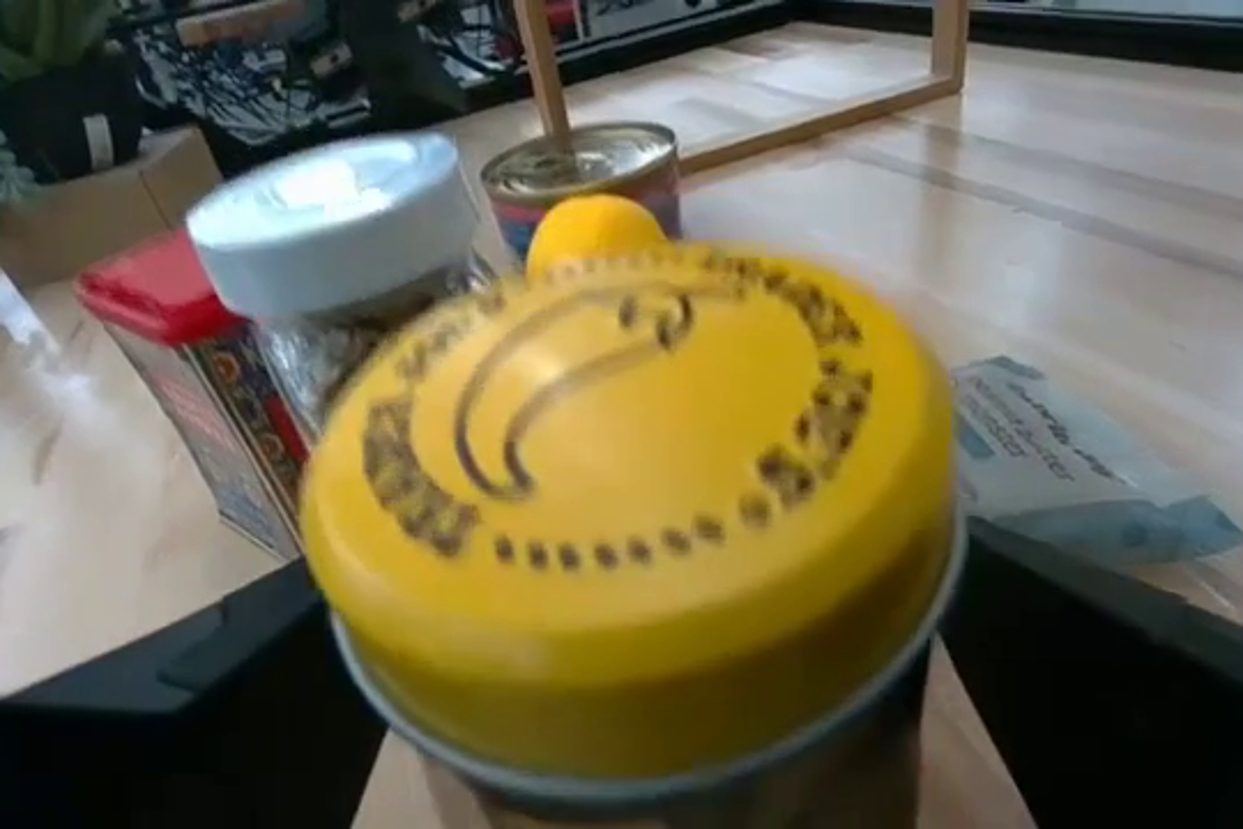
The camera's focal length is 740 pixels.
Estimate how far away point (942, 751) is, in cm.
13.5
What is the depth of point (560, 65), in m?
0.617
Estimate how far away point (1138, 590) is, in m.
0.075
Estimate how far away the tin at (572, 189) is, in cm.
30.5
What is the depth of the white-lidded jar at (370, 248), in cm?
11.7
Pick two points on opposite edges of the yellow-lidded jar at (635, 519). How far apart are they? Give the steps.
True size ≈ 4.3 cm
Opposite edges: (590, 262), (681, 772)
Size in the image = √((681 - 590)² + (772 - 262)²) = 518 px
